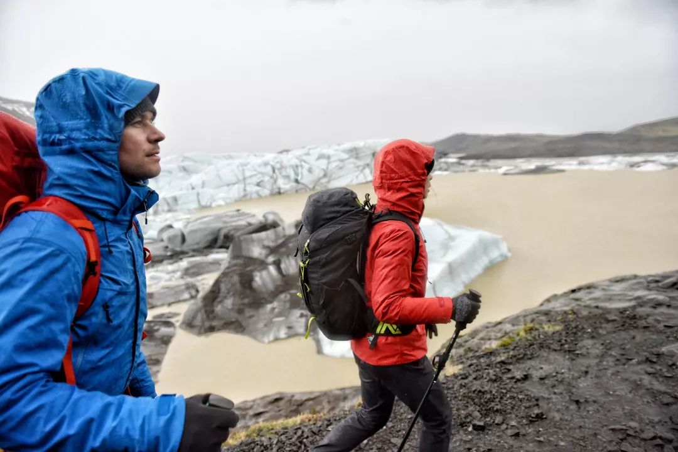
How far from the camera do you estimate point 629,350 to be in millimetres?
3959

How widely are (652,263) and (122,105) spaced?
1321 centimetres

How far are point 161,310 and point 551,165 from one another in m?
20.9

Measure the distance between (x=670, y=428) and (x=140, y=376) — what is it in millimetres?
3342

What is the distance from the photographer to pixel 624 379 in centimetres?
349

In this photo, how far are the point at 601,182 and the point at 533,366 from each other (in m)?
17.1

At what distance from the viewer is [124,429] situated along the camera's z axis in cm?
90

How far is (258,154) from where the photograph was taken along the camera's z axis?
39531mm

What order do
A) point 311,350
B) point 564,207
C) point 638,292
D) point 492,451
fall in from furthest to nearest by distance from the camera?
point 564,207 → point 311,350 → point 638,292 → point 492,451

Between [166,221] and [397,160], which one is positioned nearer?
[397,160]

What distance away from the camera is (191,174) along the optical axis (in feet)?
103

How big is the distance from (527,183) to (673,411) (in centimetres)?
1802

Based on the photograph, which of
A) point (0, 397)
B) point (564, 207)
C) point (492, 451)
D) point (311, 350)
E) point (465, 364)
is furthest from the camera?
point (564, 207)

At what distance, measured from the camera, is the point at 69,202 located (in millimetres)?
1086

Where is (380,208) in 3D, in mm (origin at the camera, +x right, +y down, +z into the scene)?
(205, -85, 2064)

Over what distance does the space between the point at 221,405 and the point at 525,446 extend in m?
2.65

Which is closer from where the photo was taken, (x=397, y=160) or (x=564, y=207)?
(x=397, y=160)

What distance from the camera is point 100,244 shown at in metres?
1.15

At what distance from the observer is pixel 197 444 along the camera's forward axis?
0.96 metres

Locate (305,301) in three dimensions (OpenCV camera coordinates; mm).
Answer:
(-166, 374, 2078)

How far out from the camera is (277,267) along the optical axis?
1024 centimetres

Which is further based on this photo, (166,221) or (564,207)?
(166,221)

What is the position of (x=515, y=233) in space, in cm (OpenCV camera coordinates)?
(573, 26, 1368)
